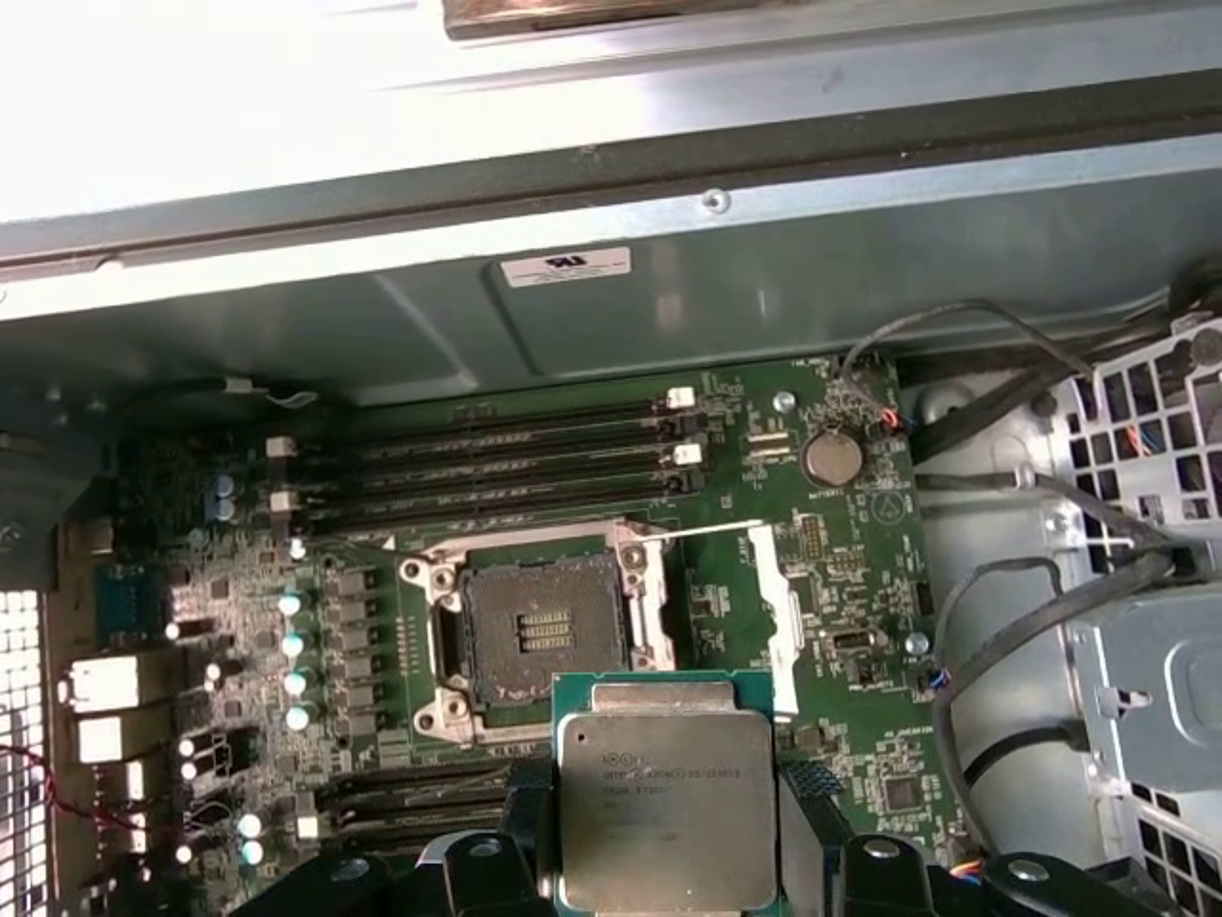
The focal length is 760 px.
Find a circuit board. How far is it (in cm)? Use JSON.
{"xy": [273, 533], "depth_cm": 27.1}
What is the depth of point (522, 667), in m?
0.275
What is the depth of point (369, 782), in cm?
27.2
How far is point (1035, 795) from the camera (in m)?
0.275
